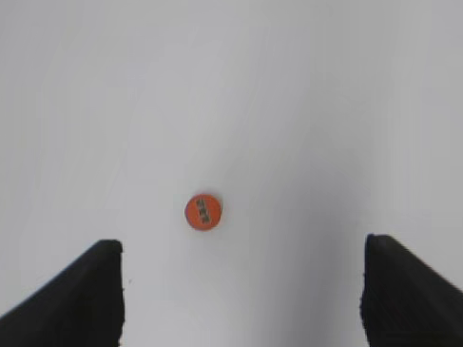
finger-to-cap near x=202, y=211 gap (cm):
26
